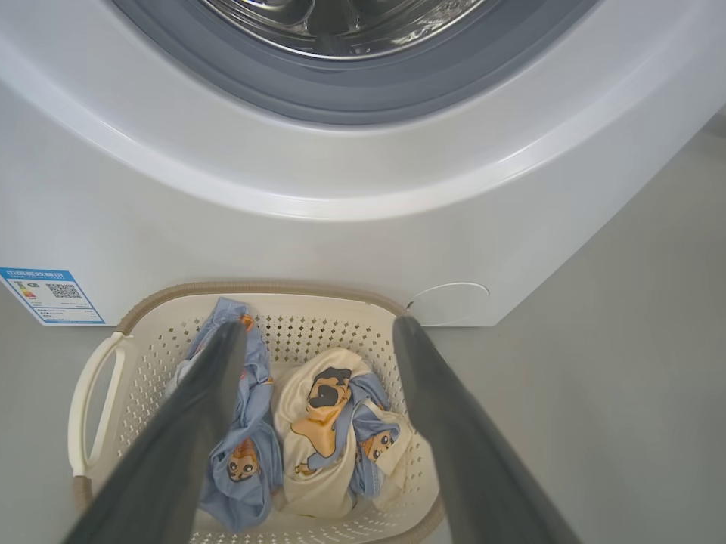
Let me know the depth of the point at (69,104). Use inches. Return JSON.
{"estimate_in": 8.0}
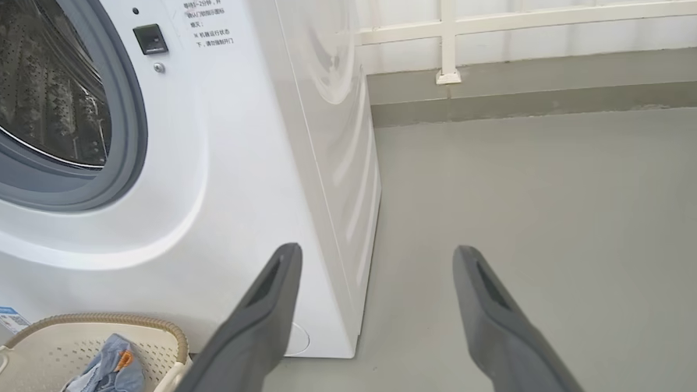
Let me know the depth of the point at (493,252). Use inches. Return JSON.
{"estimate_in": 25.8}
